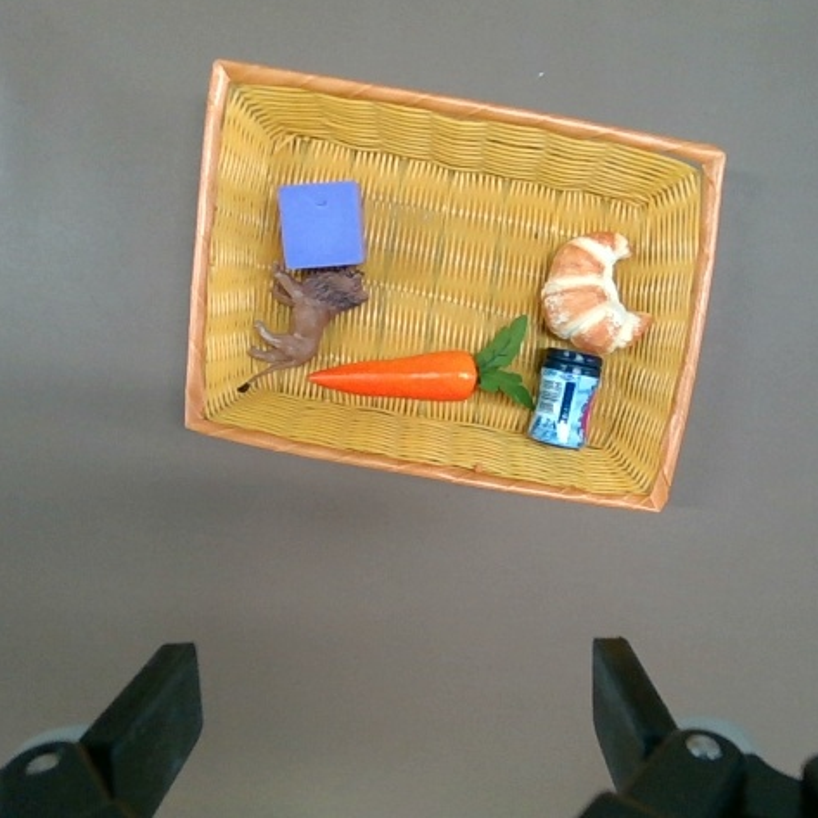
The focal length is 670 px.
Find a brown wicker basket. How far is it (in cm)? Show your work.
Position in the image: (476, 187)
Edges: (195, 246), (700, 331)
Size in the image = sqrt((700 - 195)^2 + (331 - 246)^2) = 512 px
Physical size ≈ 39.4 cm
Depth = focal length * physical size / size in the image = 670 * 39.4 / 512 = 51.6 cm
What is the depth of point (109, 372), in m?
0.582
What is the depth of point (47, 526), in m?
0.596
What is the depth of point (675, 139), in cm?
56.2
